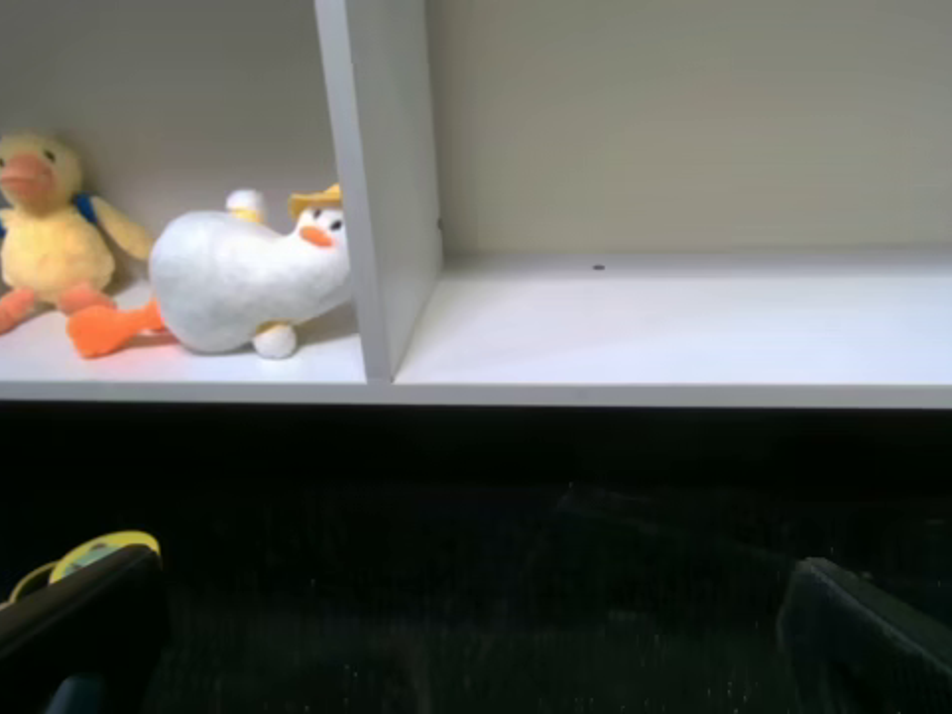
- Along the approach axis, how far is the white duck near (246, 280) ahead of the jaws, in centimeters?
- 23.7 centimeters ahead.
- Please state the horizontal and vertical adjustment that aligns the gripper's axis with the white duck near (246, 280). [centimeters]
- Go 12.1 centimeters left and 4.6 centimeters down.
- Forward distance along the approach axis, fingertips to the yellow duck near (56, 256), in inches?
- Around 12.4 inches forward.
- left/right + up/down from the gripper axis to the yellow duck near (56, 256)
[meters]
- It's 0.272 meters left and 0.061 meters down.
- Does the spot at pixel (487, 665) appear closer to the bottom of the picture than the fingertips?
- Yes.
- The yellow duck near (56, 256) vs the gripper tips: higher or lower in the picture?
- In the picture, the yellow duck near (56, 256) appears higher than the gripper tips.
